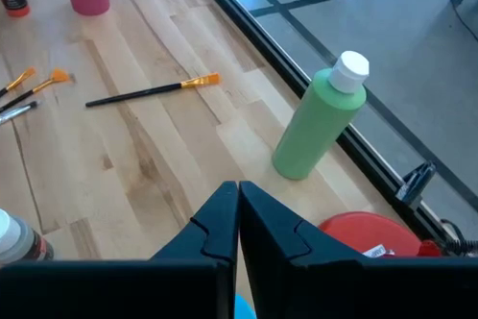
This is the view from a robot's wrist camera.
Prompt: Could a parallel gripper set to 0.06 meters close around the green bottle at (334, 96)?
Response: yep

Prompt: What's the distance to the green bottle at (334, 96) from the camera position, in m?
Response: around 0.267 meters

